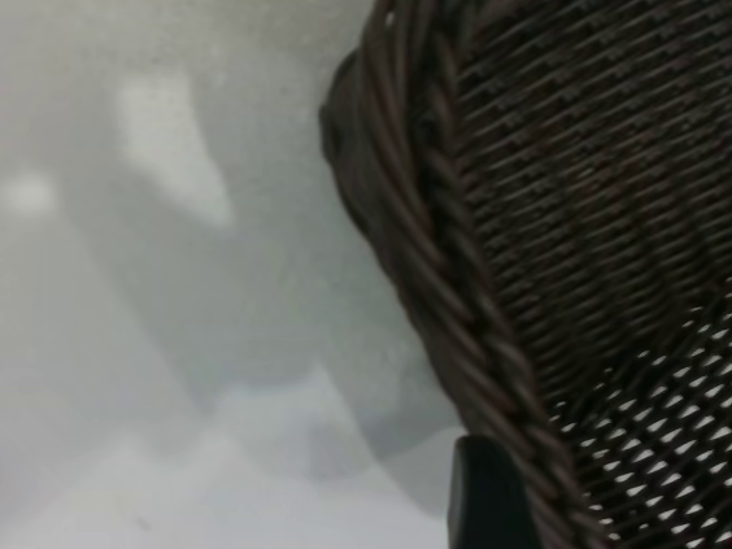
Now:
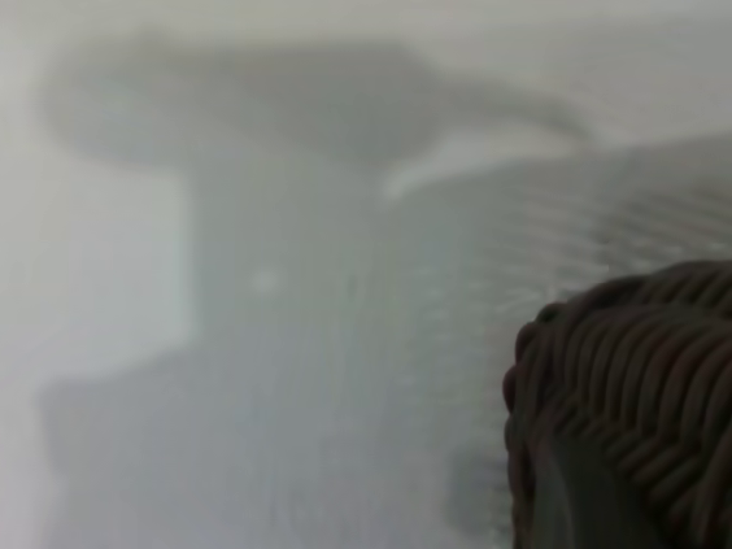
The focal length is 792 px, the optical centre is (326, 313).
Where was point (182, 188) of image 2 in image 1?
out of view
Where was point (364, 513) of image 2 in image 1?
[238, 134]
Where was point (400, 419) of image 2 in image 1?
[283, 51]
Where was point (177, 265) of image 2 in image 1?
out of view
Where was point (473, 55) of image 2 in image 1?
out of view
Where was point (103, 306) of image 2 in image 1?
out of view
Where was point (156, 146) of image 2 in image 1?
out of view
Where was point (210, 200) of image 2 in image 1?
out of view
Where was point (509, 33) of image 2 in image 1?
out of view
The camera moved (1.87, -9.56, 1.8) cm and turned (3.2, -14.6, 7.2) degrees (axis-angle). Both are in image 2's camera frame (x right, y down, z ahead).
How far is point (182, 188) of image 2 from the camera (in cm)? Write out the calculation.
Same point in image 1: out of view, so can't triangulate
Estimated depth ≈ 20.1 cm
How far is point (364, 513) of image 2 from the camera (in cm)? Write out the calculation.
Same point in image 1: (238, 134)
Lens distortion: small
Corrected for the turn = (238, 134) rotated by (-3.2, 14.6, -7.2) degrees = (421, 180)
Disparity in y = 180 - 513 = -333 px
Pixels from centre = 180 - 313 = -133 px
Depth = (focal length * move down - pixels from centre * move ahead) / disparity = (792 * (-9.56) - (-133) * 1.8) / (-333) = (-7571.52 - (-239.4)) / (-333) = -7332.12 / (-333) = 22.0 cm
